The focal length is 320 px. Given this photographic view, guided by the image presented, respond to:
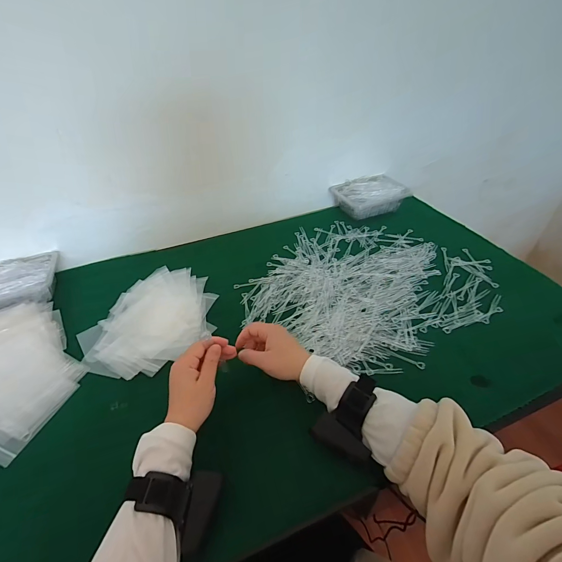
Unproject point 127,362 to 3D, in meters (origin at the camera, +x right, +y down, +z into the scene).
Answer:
(-0.241, 0.128, 0.497)

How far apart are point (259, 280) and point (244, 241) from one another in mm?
146

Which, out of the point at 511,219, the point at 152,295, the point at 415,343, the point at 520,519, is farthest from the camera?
the point at 511,219

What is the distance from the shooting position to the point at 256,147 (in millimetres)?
791

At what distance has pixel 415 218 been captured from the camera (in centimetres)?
77.2

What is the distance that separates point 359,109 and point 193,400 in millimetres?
754

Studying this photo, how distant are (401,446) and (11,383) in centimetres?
53.4

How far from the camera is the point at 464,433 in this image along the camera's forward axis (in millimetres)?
332

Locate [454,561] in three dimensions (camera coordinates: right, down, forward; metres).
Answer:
(0.159, 0.257, 0.290)

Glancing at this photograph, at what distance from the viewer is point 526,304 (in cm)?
55.4

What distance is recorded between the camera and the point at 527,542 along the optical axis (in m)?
0.24

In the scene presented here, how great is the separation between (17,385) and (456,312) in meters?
0.71

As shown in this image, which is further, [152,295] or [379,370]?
[152,295]

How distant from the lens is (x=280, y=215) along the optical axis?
82.3 centimetres

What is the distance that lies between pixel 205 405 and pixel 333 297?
0.30m

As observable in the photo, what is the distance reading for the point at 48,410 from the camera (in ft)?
1.50

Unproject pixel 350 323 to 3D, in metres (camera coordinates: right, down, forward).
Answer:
(0.119, 0.073, 0.543)

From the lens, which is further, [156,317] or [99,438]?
[156,317]

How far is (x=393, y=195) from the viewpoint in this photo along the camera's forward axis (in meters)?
0.77

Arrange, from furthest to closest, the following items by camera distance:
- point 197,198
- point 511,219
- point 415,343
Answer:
point 511,219, point 197,198, point 415,343

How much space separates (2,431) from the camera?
0.42 m

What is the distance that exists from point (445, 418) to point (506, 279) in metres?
0.41

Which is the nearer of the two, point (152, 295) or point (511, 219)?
point (152, 295)
